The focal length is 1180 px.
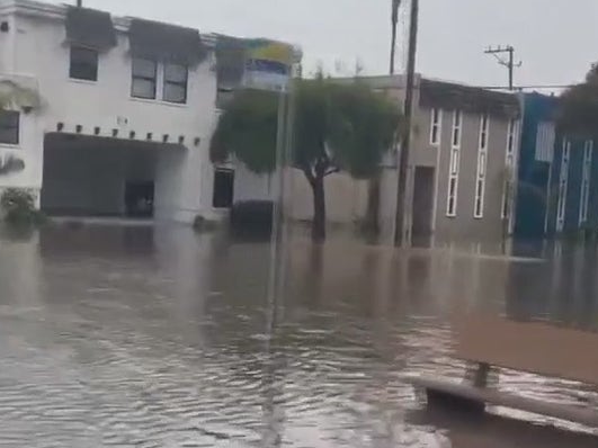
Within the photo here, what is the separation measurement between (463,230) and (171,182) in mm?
9691

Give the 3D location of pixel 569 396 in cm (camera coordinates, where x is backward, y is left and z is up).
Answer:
(-975, -225, -144)

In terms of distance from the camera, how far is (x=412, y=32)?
95.8ft

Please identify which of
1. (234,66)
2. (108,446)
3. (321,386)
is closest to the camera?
(108,446)

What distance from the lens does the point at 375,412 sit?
28.4 ft

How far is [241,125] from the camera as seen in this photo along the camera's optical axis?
1447 inches

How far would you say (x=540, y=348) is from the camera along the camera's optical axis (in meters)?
7.97

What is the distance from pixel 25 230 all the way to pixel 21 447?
2454 centimetres

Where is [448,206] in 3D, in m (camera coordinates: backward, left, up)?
(-38.84, -4.94, 0.58)

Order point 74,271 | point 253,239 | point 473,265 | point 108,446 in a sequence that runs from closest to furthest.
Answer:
1. point 108,446
2. point 74,271
3. point 473,265
4. point 253,239

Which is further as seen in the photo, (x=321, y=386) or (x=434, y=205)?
(x=434, y=205)

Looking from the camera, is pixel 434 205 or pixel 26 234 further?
pixel 434 205

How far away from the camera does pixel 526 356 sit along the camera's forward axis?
8.03 metres

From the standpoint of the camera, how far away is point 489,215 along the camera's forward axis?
128 ft

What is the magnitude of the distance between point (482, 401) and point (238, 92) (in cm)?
2936

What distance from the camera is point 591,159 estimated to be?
2967 centimetres

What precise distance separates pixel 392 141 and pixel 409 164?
2.05 m

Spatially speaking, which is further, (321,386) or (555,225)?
(555,225)

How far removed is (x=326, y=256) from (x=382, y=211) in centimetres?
967

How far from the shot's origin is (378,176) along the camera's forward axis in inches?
1373

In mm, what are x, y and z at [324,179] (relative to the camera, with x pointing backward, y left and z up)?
(-35836, -787, 1349)

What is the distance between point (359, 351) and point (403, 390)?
6.73 ft

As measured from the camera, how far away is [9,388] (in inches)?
351
